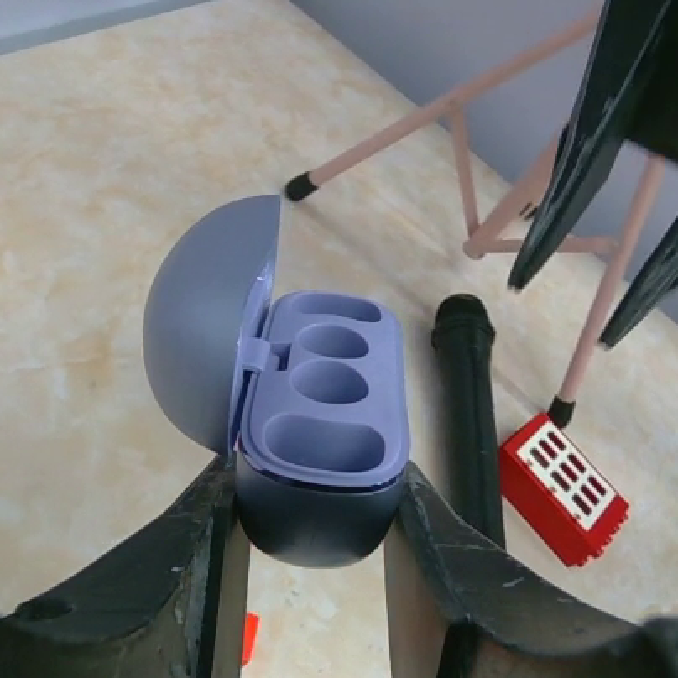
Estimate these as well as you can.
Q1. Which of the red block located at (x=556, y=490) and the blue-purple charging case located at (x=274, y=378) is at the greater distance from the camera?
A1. The farther one is the red block.

